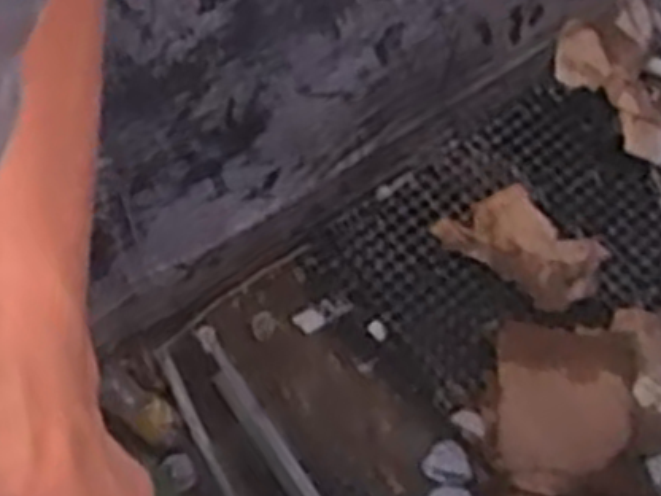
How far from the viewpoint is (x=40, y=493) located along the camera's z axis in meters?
0.389

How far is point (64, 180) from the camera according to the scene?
36.3 centimetres

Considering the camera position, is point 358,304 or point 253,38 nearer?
point 253,38

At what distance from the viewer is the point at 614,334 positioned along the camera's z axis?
1759 mm

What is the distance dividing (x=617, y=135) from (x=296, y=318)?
627mm

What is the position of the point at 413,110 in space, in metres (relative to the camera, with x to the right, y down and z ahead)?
(0.128, -0.213, 1.776)

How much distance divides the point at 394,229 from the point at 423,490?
0.423 meters

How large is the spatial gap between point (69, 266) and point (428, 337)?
1.451 m

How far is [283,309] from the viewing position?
182.7 cm

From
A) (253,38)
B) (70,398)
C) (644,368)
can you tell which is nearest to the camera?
(70,398)

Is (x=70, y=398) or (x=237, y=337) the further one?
(x=237, y=337)

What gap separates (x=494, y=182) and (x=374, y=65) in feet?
1.394

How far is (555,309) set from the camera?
179.5cm

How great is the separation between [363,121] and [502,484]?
55.8 cm

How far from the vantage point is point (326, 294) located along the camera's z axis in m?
1.830

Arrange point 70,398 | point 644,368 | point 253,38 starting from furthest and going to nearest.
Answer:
point 644,368 > point 253,38 > point 70,398

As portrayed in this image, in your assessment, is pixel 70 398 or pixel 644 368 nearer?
pixel 70 398

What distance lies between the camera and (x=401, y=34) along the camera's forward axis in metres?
1.538

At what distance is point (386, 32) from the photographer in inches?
59.30

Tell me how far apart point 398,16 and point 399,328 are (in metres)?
0.533

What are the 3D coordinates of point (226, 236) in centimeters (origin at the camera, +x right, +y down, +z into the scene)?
(-15.4, -1.8, 167.0)

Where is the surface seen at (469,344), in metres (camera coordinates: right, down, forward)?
(0.212, 0.148, 1.780)

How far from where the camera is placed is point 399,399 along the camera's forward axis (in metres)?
1.778
